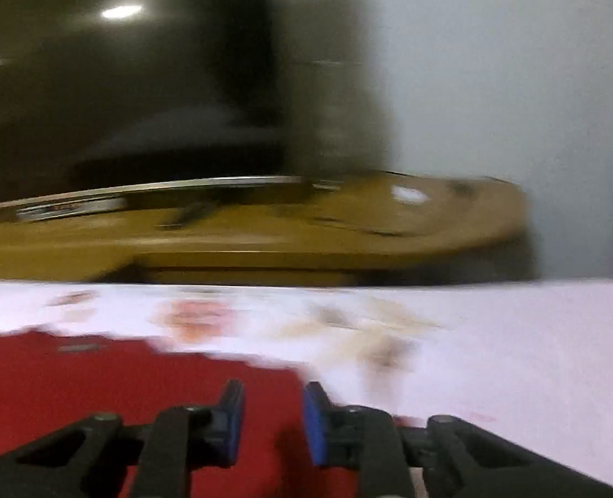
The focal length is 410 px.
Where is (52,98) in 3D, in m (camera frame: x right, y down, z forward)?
(-0.540, -0.351, 0.734)

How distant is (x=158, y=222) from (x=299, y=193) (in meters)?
0.288

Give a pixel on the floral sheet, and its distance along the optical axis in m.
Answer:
[558, 360], 0.245 m

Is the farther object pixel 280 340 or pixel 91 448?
pixel 280 340

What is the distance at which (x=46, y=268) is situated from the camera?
28.75 inches

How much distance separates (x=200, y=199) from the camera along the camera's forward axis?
2.674 ft

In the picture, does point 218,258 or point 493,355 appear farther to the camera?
point 218,258

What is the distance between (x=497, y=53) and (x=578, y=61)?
0.233 meters

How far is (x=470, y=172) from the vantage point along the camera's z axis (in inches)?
38.89

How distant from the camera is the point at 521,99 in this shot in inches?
34.79

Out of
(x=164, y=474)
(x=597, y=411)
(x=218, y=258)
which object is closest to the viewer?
(x=164, y=474)

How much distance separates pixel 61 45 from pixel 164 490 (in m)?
0.925

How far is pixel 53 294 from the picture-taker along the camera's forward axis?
378 mm

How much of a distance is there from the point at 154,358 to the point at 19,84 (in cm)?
85.1

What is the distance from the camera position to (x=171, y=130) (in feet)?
2.474

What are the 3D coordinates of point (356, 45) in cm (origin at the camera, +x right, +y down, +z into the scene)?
(12.4, -48.5, 89.1)

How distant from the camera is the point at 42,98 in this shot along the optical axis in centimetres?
73.5

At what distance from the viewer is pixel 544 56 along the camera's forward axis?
0.820 meters
